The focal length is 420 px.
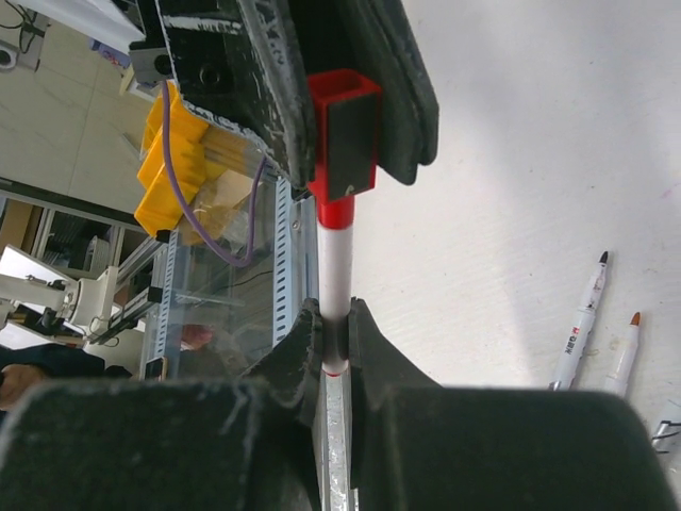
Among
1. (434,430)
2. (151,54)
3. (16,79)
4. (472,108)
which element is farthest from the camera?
(16,79)

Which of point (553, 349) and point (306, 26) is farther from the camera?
point (553, 349)

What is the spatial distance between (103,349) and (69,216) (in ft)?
6.238

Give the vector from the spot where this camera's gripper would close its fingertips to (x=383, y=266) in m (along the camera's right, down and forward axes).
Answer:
(0.037, -0.011, 0.210)

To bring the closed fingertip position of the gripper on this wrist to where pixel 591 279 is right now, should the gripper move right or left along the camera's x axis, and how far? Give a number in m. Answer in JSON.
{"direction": "right", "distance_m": 0.140}

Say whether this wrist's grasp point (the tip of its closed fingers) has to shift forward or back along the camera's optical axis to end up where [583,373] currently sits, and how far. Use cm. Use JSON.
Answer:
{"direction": "forward", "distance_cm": 7.6}

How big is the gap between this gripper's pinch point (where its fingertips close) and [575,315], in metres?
0.154

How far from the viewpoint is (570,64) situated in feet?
0.898

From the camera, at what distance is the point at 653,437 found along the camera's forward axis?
0.637ft

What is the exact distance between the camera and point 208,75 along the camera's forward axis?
0.121 metres

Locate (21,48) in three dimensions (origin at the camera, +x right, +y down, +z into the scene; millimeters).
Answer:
(-576, -377, 739)

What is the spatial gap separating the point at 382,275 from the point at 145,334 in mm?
617

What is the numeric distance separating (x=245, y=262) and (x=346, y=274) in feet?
1.525

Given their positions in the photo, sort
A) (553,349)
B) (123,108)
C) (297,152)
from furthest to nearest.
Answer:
1. (123,108)
2. (553,349)
3. (297,152)

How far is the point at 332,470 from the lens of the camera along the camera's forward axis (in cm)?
34.2

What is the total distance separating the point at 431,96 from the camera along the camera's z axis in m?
0.075

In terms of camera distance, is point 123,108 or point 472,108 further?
point 123,108

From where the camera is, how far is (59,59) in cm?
237.5

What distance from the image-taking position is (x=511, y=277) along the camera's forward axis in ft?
0.886

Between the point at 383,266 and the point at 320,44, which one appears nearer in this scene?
the point at 320,44

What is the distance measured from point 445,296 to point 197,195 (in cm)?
60.2

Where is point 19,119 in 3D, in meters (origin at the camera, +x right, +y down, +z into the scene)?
(-1.748, -0.751, 2.222)

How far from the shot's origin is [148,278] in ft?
2.899

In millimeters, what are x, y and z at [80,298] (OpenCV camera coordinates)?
(-591, 91, 927)

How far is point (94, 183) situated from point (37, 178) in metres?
0.273

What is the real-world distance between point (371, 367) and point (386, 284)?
268 mm

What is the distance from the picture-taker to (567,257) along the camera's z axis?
0.810ft
